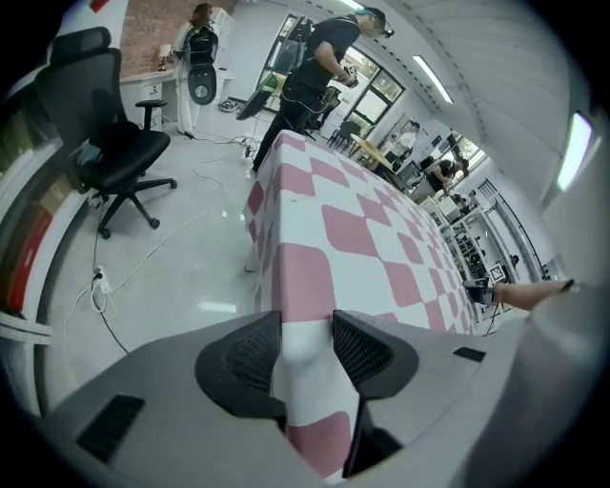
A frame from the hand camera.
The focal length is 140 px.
Of the point at x=348, y=205 and the point at x=301, y=332, nearest the camera position is the point at x=301, y=332.
As the crow flies, the tablecloth at x=363, y=228 to the point at x=323, y=162 is 0.175 meters.
From the viewpoint of this photo, the tablecloth at x=363, y=228 is 0.227 meters away.
From the lens, the point at x=437, y=277 is about 0.301 meters away.
The z-distance from the camera to the point at x=189, y=228 is 0.912 meters.
Looking through the camera, the point at x=323, y=162 is about 0.292 meters away.
Between the point at x=189, y=228 and the point at x=311, y=123, the distance is 2.857 meters.
